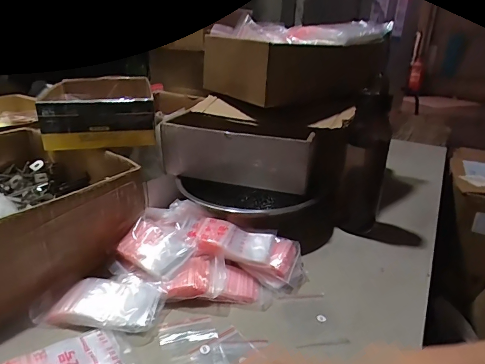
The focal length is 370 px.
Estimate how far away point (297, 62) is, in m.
0.680
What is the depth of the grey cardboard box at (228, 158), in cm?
62.6
